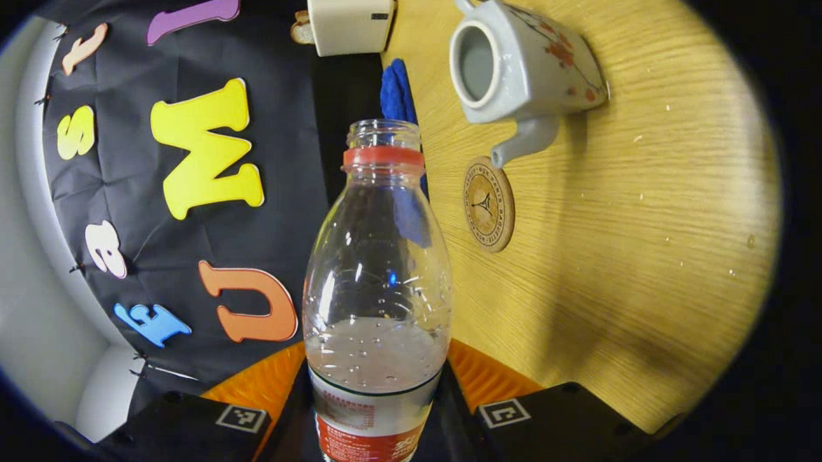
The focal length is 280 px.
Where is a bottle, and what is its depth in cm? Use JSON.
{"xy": [379, 269], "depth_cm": 8.9}
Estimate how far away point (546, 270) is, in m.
0.204
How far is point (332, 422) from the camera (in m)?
0.090
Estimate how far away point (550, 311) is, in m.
0.197
